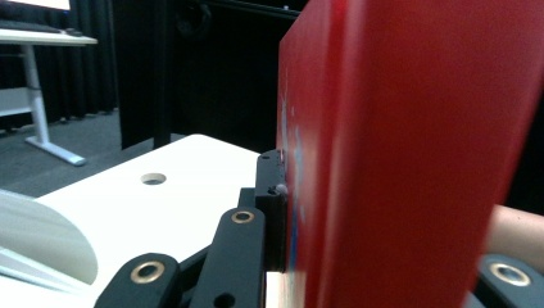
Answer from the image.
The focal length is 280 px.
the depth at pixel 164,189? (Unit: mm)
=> 506 mm.
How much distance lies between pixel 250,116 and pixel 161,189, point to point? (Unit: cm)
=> 112.8 cm.
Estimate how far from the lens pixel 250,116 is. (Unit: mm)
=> 1594 mm.
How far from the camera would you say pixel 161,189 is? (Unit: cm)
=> 50.4 cm.
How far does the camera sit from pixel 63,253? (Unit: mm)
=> 168 mm.
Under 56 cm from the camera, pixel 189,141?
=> Nope.
